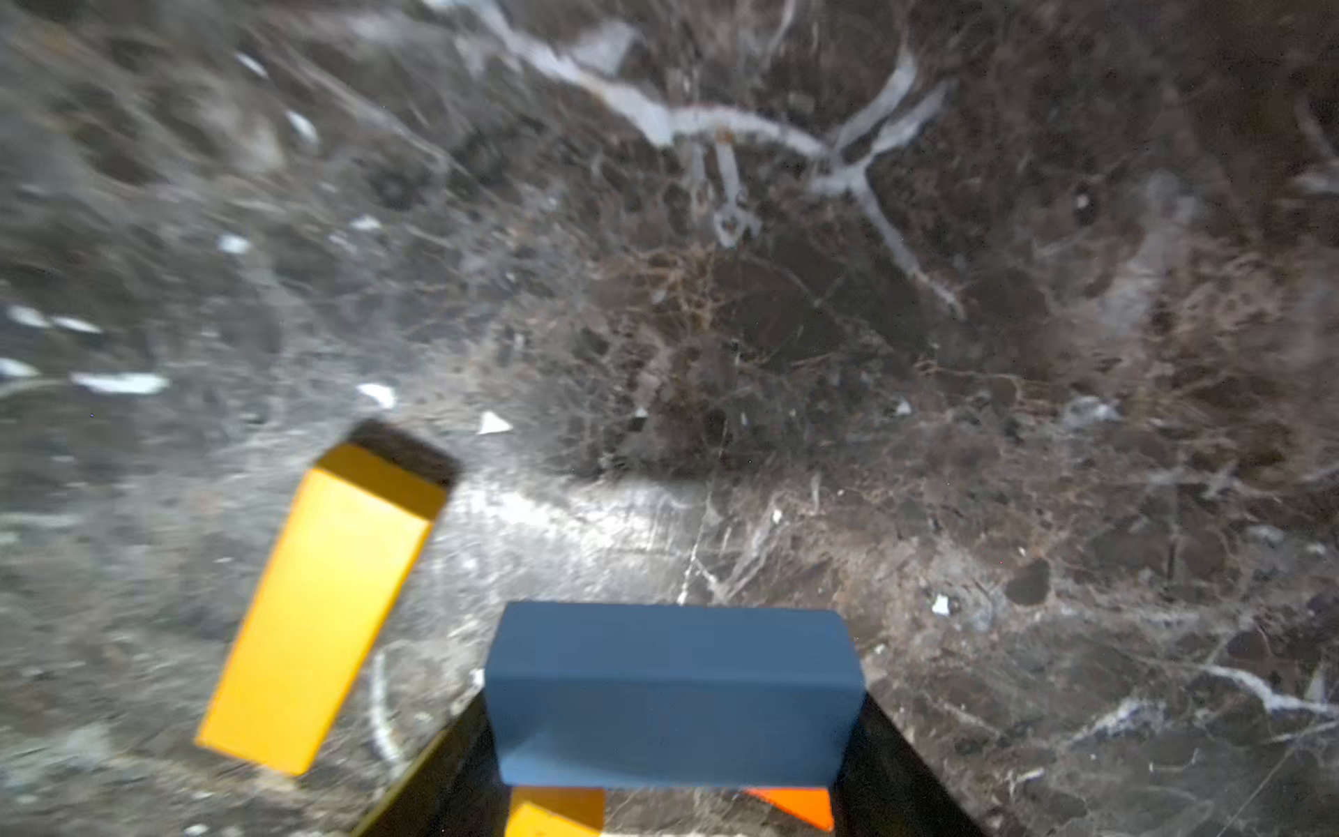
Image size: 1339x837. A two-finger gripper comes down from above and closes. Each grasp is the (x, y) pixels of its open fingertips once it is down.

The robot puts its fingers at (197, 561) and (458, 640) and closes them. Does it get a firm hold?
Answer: Yes

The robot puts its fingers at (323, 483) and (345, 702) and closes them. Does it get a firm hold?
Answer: No

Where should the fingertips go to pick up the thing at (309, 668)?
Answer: [[229, 568], [421, 648]]

